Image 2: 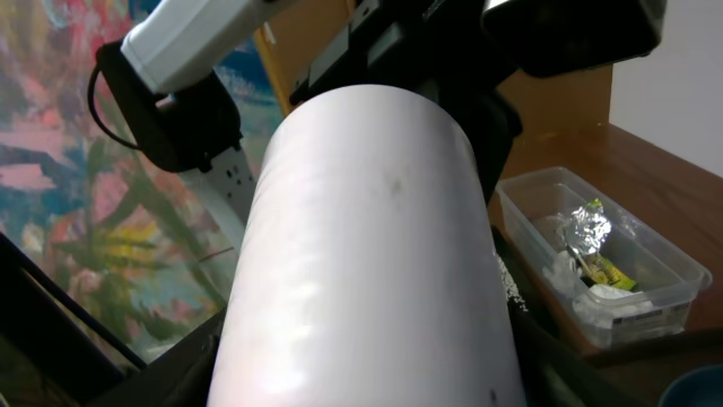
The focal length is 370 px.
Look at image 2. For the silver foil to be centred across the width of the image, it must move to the left.
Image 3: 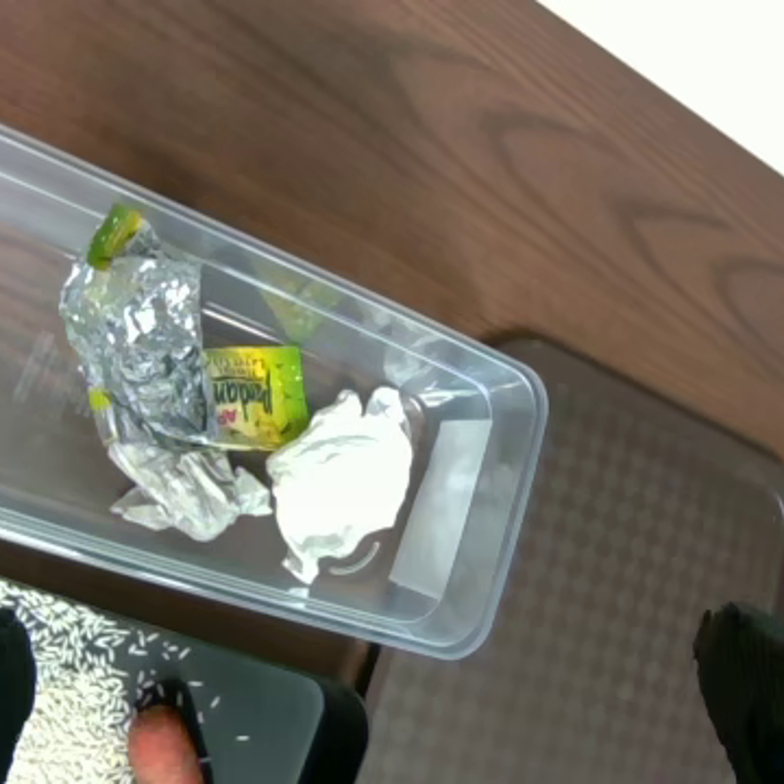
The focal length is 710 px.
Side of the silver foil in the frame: left.
